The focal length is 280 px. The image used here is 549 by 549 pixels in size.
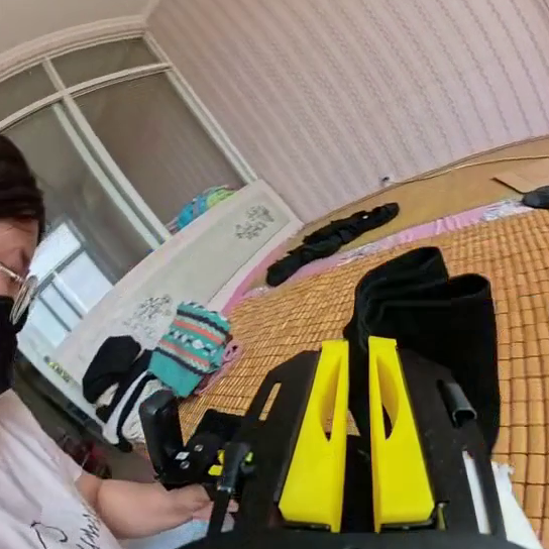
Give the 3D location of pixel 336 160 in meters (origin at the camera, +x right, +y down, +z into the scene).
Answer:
(0.352, -0.725, 1.723)

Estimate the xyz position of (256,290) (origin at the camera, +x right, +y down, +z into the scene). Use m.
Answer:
(-0.089, 0.074, 1.417)

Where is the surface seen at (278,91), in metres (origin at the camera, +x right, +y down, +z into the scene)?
(-0.046, -1.149, 1.647)

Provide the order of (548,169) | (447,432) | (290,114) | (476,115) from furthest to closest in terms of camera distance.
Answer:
(290,114) → (476,115) → (548,169) → (447,432)

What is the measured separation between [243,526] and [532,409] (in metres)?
0.347

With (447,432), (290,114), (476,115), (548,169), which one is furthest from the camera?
(290,114)

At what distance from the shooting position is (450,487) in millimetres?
42

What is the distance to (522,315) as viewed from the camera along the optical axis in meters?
0.316

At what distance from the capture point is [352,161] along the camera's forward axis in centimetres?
167.2

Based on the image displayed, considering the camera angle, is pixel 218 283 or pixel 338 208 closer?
pixel 218 283

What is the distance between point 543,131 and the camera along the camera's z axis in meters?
0.912

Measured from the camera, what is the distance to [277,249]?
1.775 metres

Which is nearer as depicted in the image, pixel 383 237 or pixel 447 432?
pixel 447 432

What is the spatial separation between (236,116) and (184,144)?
43.0cm

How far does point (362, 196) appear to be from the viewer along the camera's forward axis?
174.6cm

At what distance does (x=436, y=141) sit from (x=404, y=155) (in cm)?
20.5

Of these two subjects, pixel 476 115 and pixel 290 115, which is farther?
pixel 290 115

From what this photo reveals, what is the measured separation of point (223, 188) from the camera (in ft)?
6.459

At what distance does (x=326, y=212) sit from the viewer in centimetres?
196.3

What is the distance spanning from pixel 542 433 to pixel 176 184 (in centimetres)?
244.7

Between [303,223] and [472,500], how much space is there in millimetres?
2094

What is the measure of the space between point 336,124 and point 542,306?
62.97 inches

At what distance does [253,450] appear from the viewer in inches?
2.61
